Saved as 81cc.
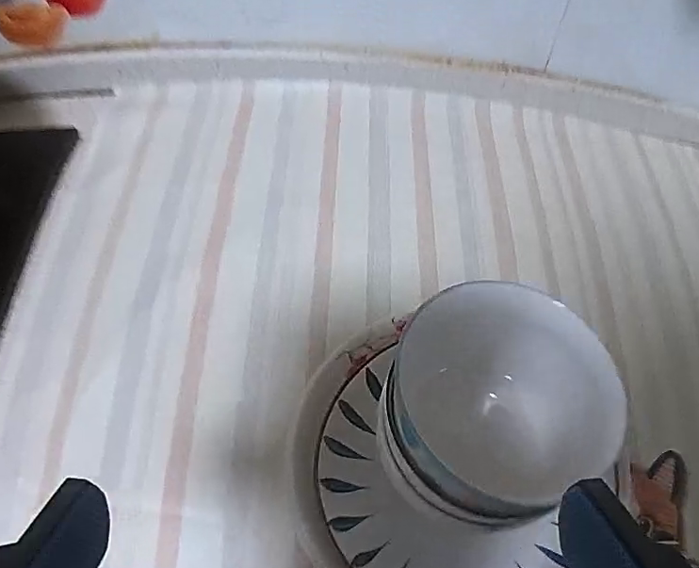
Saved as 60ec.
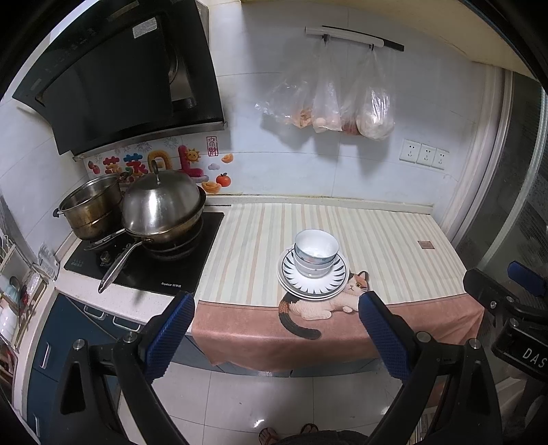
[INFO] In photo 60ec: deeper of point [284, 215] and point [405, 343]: point [284, 215]
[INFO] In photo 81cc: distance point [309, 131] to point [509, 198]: 7.1 inches
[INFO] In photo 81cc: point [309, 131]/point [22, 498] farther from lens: point [309, 131]
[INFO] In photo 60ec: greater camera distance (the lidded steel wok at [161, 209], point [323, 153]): point [323, 153]
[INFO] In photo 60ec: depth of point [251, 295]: 21.2 inches
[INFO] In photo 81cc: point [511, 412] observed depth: 11.6 inches
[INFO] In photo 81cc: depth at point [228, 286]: 15.8 inches
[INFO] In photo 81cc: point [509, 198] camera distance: 18.6 inches
